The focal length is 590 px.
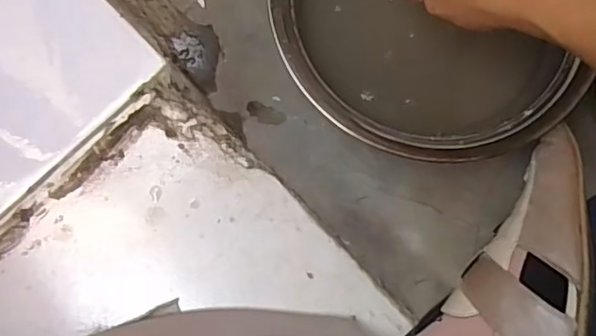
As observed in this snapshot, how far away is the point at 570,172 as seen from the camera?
0.385m

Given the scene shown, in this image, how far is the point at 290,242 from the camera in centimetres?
44.4

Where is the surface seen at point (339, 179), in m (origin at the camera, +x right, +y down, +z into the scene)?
(0.032, 0.008, 0.452)

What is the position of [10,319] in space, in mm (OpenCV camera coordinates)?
(-205, 106, 428)

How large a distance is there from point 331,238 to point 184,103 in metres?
0.154

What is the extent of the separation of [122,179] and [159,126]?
4.8 cm

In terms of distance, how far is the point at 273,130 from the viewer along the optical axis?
0.457m

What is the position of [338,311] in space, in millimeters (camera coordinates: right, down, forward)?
(29, 103, 439)

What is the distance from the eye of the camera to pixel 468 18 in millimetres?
320

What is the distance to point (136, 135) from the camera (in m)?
0.451

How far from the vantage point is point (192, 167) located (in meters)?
0.449

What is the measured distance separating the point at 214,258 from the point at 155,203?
61 millimetres

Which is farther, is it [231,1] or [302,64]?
[231,1]

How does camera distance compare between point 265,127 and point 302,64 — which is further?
point 265,127

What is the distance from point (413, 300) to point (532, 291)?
93 mm

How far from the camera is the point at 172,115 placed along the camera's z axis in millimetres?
454

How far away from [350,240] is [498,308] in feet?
0.377

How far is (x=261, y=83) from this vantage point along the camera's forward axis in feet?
1.512

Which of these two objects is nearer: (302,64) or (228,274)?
(302,64)

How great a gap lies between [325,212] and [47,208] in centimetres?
20.7

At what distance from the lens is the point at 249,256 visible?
1.450 feet
